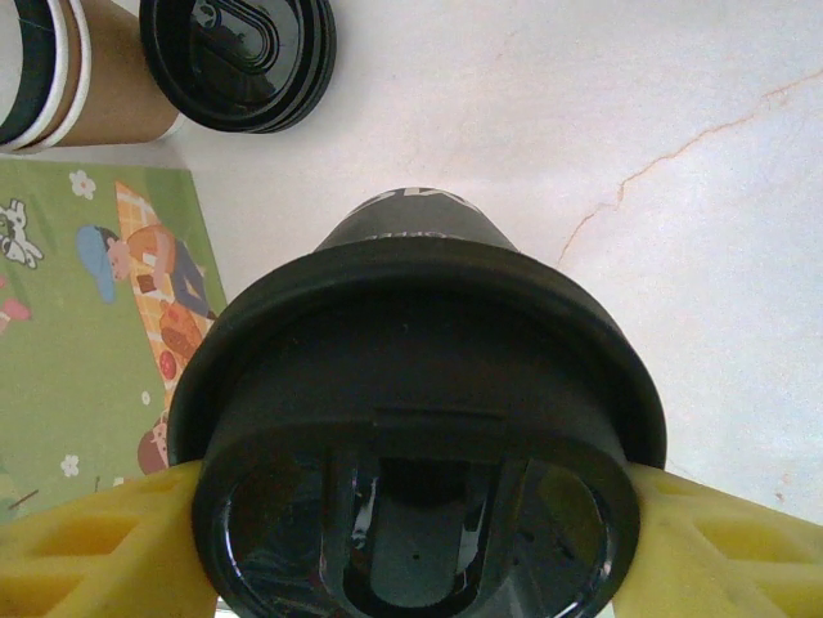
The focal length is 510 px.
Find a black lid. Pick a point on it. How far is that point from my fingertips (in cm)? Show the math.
Where the fingertips would meet: pixel (416, 489), depth ≈ 9.4 cm
Black lid: pixel (235, 63), depth ≈ 25.6 cm
Ahead = object depth - fingertip depth = 25.6 - 9.4 = 16.2 cm
Right of the fingertips ≈ -9.0 cm
Down from the fingertips ≈ -15.9 cm
Straight-line distance = √(ahead² + right² + down²) = √(16.2² + (-9.0)² + (-15.9)²) = 24.4 cm
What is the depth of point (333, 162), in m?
0.287
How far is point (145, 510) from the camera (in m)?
0.072
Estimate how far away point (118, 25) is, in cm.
23.0
